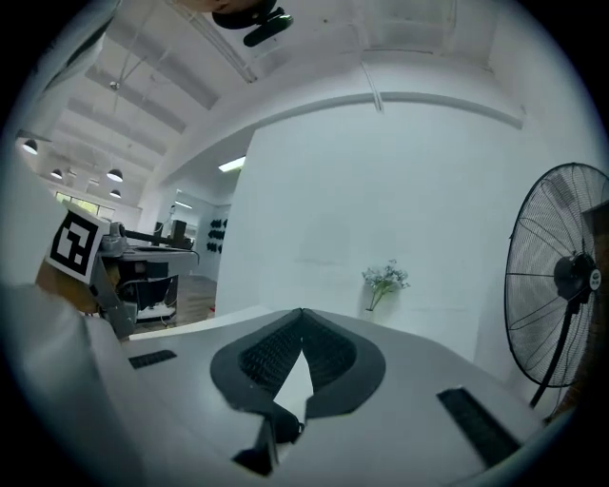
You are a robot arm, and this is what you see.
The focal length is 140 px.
does the camera sit more than 50 cm from point <274, 107>
Answer: yes
Okay, point <204, 120> versus point <324, 219>: which one's closer to the camera?
Answer: point <324, 219>
Depth to point <284, 169>, please. (in centimeters) A rough figure will do.
Answer: 88 cm
is point <205, 194> behind point <332, 158> depth-wise
Answer: yes
Depth reading at point <304, 206>? (in centimeters) A rough figure will do.
Answer: 76 cm
Estimate the real-world distance between point <324, 219> and point <204, 120>. (in centimeters) A rough figure will do.
Answer: 343 cm
